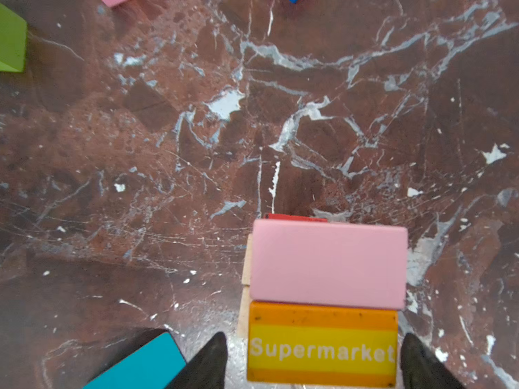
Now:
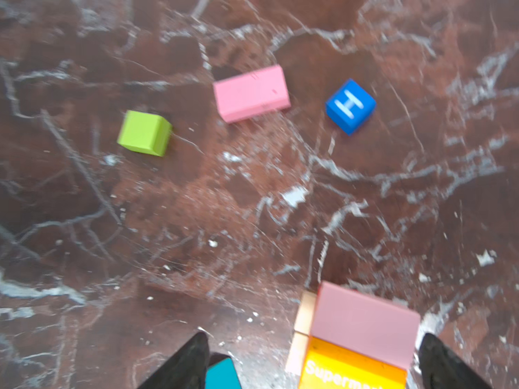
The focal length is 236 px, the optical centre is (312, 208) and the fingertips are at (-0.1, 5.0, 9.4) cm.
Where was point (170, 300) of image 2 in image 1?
[75, 272]
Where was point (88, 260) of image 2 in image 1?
out of view
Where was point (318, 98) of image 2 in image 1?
out of view
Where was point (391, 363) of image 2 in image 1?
[374, 306]
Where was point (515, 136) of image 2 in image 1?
out of view
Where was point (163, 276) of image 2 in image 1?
[59, 242]
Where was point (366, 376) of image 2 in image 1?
[339, 335]
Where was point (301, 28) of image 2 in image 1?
out of view
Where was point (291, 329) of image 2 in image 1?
[241, 285]
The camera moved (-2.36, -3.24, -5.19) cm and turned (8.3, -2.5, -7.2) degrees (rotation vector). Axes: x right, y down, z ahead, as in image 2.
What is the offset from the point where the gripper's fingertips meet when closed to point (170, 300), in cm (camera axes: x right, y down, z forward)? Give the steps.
Match in image 1: (75, 272)
Lens distortion: small
With the camera's turn undone = (75, 272) rotated by (-8.3, 2.5, 7.2) degrees = (78, 276)
Shift in x = 78 - 170 = -92 px
Pixels from centre = 78 - 312 = -234 px
Depth = (focal length * move right - pixels from centre * move ahead) / shift = (236 * (-2.36) - (-234) * (-5.19)) / (-92) = (-556.96 - 1214.46) / (-92) = -1771.42 / (-92) = 19.3 cm
Right of the camera ≈ -11.6 cm
Down from the camera ≈ 7.0 cm
Offset = (right, down, depth) - fingertips = (-11.6, 7.0, 19.3) - (-0.1, 5.0, 9.4) = (-11.5, 2.0, 9.9) cm
Would closing now pinch that exact spot? no
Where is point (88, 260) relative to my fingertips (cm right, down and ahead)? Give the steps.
Match in image 1: out of view, so can't triangulate
Depth by eye ≈ 20.2 cm
Right of the camera ≈ -19.3 cm
Down from the camera ≈ 4.1 cm
Offset = (right, down, depth) - fingertips = (-19.3, 4.1, 20.2) - (-0.1, 5.0, 9.4) = (-19.2, -0.9, 10.8) cm
Would closing now pinch that exact spot? no
